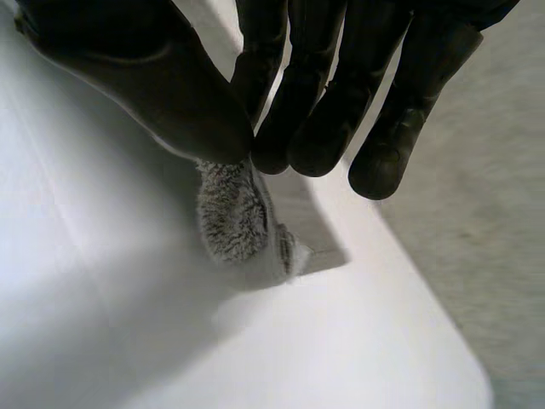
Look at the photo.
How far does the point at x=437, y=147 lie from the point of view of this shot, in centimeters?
It's about 58.2 centimeters away.
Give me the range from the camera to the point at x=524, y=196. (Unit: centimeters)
It's 51.9 centimeters away.
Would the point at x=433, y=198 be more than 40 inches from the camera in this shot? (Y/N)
N
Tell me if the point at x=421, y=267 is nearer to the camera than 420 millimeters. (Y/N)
N
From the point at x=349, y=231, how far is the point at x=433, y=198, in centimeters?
The distance is about 17.8 centimeters.
